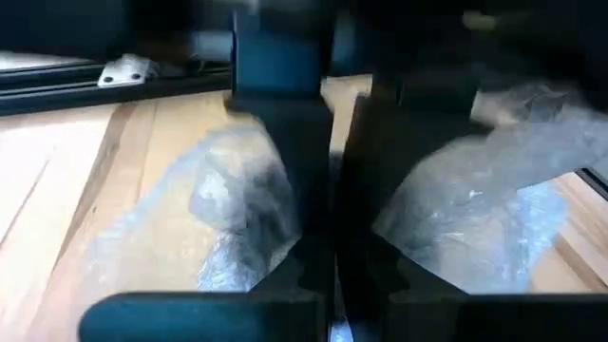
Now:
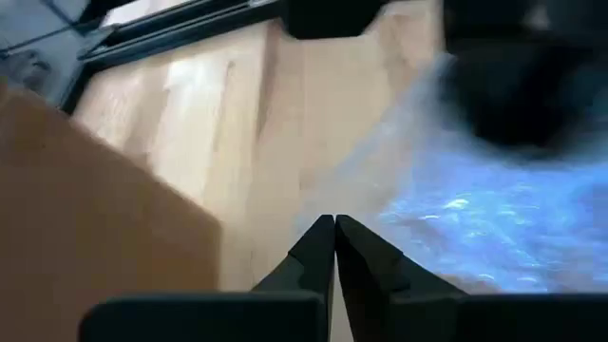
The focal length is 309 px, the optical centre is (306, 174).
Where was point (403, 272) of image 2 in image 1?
on the gripper
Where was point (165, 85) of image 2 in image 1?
out of view
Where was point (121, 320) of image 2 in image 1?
on the gripper
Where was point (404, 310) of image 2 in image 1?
on the gripper
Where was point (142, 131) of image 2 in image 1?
out of view
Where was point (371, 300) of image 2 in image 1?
on the gripper
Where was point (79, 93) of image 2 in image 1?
out of view
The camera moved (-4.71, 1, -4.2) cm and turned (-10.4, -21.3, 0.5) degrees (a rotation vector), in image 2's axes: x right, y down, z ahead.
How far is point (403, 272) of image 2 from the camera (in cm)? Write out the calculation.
In image 1: it moves with the camera, so can't triangulate
Estimated depth: about 6.5 cm
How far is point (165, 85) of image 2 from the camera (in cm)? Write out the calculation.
In image 1: out of view, so can't triangulate
Estimated depth: about 43.8 cm
